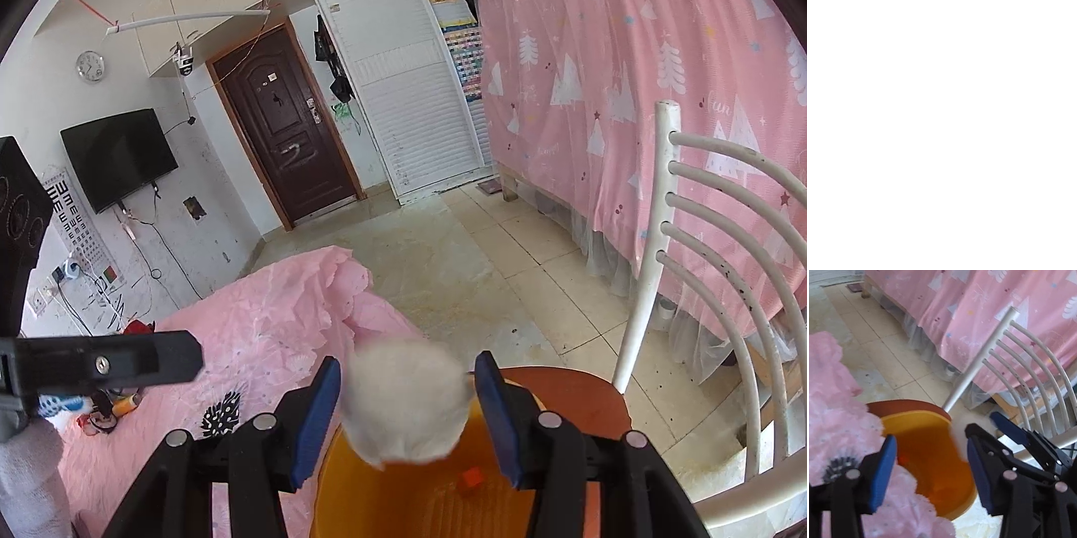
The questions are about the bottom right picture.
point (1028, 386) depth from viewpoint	0.98 meters
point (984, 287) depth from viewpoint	0.91 meters
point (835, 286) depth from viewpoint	1.58 meters
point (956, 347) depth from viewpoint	1.12 meters
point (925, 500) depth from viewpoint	0.19 meters
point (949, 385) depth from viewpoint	1.36 meters
